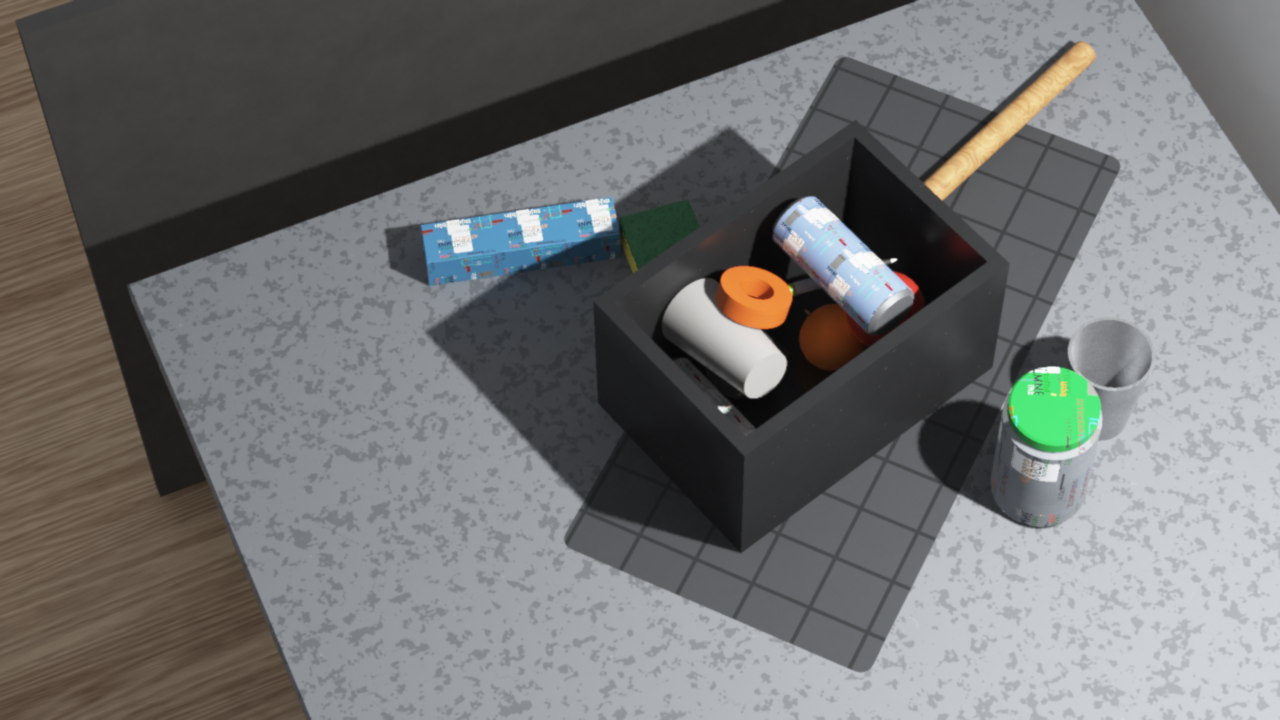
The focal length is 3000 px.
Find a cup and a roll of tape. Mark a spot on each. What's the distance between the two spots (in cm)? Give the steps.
Cup: pixel (722, 340), depth ≈ 259.8 cm
Roll of tape: pixel (757, 287), depth ≈ 263.4 cm
Gap across the image ≈ 5.7 cm
Depth gap = 263.4 - 259.8 = 3.6 cm
Distance = sqrt(gap across the image^2 + depth gap^2) = sqrt(5.7^2 + 3.6^2) = 6.7 cm
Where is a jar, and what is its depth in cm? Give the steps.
Pixel: (1046, 447)
Edges: (998, 437), (1094, 456)
Span in pixels = sqrt((1094 - 998)^2 + (456 - 437)^2) = 98 px
Real span ≈ 8.3 cm
Depth = focal length * real span / span in pixels = 3000 * 8.3 / 98 = 254.1 cm
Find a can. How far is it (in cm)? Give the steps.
Pixel: (842, 265)
Edges: (785, 209), (899, 321)
Span in pixels = sqrt((899 - 785)^2 + (321 - 209)^2) = 160 px
Real span ≈ 14.1 cm
Depth = focal length * real span / span in pixels = 3000 * 14.1 / 160 = 264.4 cm
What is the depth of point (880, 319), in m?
2.58
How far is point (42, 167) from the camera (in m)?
3.77
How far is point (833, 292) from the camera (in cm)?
260.1
